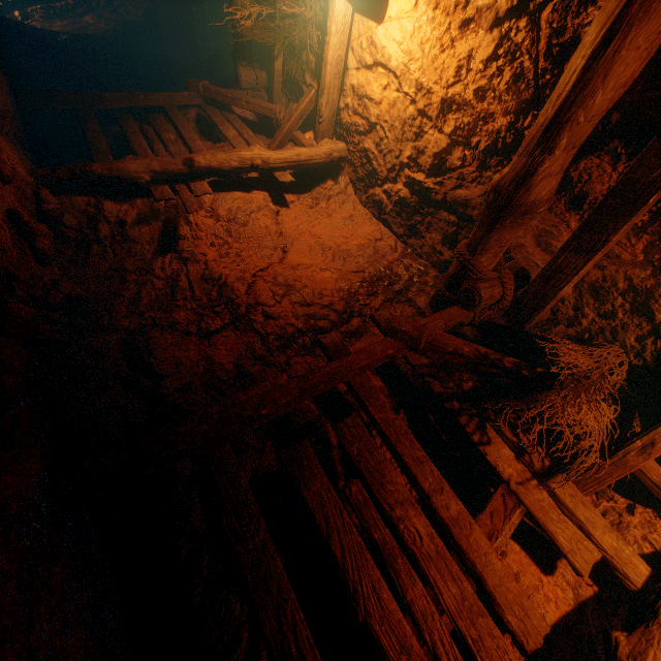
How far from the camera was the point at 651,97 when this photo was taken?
2.16 meters

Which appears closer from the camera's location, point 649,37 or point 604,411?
point 649,37

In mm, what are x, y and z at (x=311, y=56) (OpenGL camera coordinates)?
(-327, 4693, -5656)

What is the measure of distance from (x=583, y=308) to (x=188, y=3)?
39.2 feet

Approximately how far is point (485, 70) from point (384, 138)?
1.83 m

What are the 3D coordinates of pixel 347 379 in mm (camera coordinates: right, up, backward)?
(154, -442, -2980)

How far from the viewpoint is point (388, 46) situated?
4277mm

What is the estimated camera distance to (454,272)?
3.51 m

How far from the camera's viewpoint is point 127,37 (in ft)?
28.9

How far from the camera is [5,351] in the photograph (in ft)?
5.70

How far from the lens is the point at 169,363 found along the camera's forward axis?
10.8 feet

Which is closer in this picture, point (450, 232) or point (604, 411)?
point (604, 411)

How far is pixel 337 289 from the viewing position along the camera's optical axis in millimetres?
4316

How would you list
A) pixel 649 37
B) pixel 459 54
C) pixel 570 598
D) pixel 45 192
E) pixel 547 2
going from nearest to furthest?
pixel 649 37 → pixel 570 598 → pixel 547 2 → pixel 459 54 → pixel 45 192

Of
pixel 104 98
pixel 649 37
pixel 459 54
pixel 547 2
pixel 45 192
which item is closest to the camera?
pixel 649 37

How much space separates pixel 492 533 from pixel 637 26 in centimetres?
336

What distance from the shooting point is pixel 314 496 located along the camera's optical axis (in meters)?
2.38

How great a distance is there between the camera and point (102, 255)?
415cm

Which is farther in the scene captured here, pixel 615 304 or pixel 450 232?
pixel 450 232

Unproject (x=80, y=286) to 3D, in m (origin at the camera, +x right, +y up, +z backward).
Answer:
(-2.93, 0.51, -3.87)

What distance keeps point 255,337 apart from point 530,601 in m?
3.11

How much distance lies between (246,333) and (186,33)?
1063 cm

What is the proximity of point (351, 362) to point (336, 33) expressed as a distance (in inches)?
183
